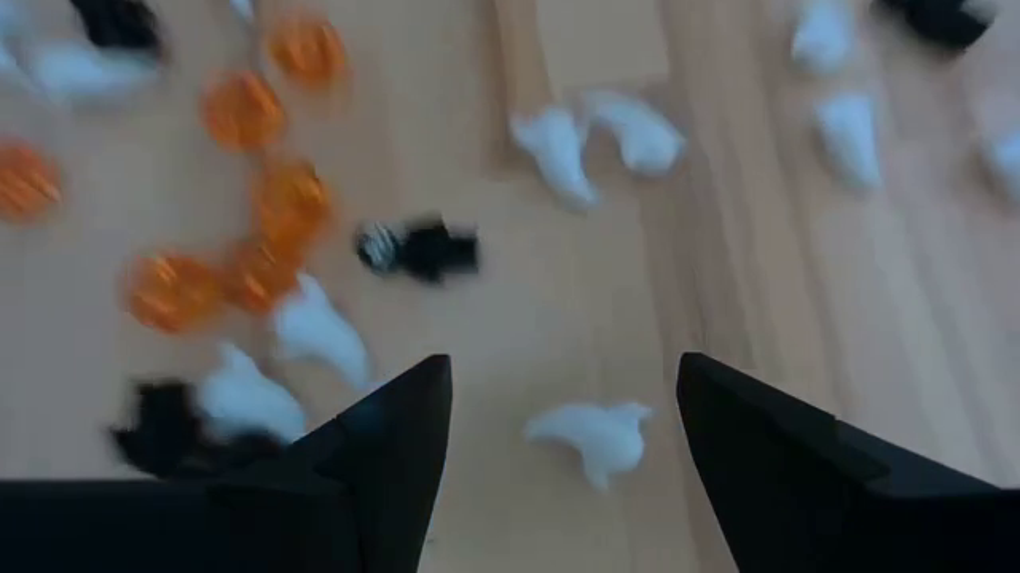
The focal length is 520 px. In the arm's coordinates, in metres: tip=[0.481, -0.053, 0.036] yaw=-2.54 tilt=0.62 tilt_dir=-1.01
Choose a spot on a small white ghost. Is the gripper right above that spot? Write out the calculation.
Small white ghost: at (596, 428)
Going straight down, the gripper lands at: (546, 390)
Offset right in the picture ~ 0.014 m
Offset up in the picture ~ -0.011 m
Picture right, in the arm's axes = (cos(yaw), sin(yaw)) = (cos(-2.54), sin(-2.54)) = (-0.824, -0.566)
Picture up, in the arm's axes = (-sin(yaw), cos(yaw)) = (0.566, -0.824)
Move = offset right * picture right + offset up * picture up = 0.014 * (-0.824, -0.566) + (-0.011) * (0.566, -0.824) = (-0.018, 0.001) m
New position = tip + move = (0.481, -0.053) + (-0.018, 0.001) = (0.463, -0.052) m
Length of the move = sqrt((-0.018)**2 + 0.001**2) = 0.018 m
Lined up (within 0.02 m)? 0.018 < 0.02, so yes
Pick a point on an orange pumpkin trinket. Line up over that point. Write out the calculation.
Orange pumpkin trinket: at (29, 175)
Going straight down, the gripper lands at: (546, 390)
Offset right in the picture ~ -0.156 m
Offset up in the picture ~ 0.064 m
Picture right, in the arm's axes = (cos(yaw), sin(yaw)) = (cos(-2.54), sin(-2.54)) = (-0.824, -0.566)
Picture up, in the arm's axes = (-sin(yaw), cos(yaw)) = (0.566, -0.824)
Move = offset right * picture right + offset up * picture up = -0.156 * (-0.824, -0.566) + 0.064 * (0.566, -0.824) = (0.165, 0.036) m
New position = tip + move = (0.481, -0.053) + (0.165, 0.036) = (0.646, -0.017) m
Length of the move = sqrt(0.165**2 + 0.036**2) = 0.169 m
Lined up already (within 0.02 m)? 0.169 >= 0.02, so no
